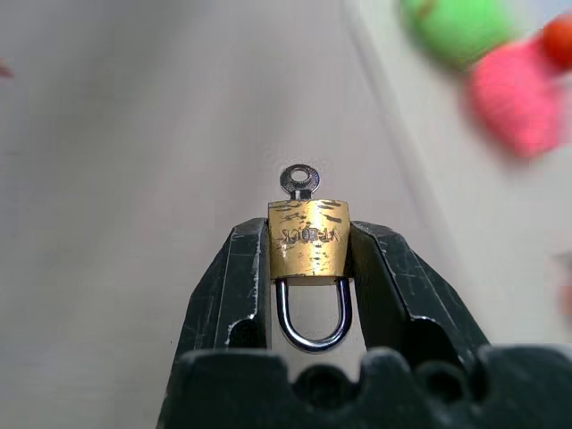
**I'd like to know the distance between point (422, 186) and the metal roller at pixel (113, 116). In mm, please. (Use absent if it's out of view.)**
absent

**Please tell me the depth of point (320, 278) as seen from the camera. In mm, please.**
93 millimetres

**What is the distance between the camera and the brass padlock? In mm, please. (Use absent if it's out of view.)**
93 millimetres

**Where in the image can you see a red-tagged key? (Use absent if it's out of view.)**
absent

